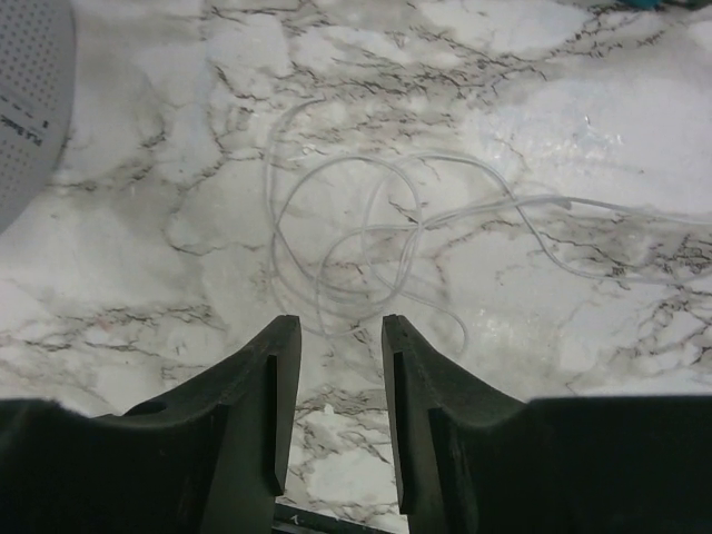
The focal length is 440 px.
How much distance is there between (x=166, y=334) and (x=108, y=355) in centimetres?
4.2

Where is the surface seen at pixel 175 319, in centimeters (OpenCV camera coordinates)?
(-10.8, 3.0, 25.5)

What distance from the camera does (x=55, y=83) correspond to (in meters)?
0.220

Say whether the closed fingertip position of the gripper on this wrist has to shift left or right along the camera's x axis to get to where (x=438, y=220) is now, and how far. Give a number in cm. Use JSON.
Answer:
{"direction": "right", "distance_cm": 4.7}

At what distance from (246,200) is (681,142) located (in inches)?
8.58

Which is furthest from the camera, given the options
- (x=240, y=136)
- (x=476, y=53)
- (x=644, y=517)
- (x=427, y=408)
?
(x=240, y=136)

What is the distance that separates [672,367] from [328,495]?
0.208m

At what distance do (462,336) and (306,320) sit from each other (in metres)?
0.086

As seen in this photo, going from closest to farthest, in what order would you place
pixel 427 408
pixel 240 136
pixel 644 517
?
pixel 644 517
pixel 427 408
pixel 240 136

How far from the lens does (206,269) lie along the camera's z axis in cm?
24.6

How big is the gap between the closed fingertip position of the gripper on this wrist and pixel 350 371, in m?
0.107

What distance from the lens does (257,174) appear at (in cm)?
23.2

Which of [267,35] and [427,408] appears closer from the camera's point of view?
[427,408]

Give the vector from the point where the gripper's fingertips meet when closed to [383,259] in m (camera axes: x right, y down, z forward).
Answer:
(0.019, -0.025, 0.085)

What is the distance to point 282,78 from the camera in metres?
0.220

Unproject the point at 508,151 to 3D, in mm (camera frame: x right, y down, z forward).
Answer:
(74, -58, 216)

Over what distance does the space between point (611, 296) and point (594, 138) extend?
80 millimetres

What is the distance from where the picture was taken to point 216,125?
0.751 feet

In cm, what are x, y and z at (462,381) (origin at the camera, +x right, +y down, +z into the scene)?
(2.1, 2.2, 8.8)

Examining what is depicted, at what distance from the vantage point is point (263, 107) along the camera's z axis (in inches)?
8.83

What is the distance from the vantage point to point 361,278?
237 millimetres

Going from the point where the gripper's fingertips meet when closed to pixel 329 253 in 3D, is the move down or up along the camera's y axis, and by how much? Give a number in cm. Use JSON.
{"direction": "up", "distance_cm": 2.8}

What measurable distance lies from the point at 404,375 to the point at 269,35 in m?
0.192

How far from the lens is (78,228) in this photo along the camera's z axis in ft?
0.819

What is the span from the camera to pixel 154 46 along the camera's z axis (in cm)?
22.4

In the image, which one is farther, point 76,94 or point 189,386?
point 76,94

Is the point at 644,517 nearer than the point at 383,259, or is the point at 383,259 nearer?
the point at 644,517
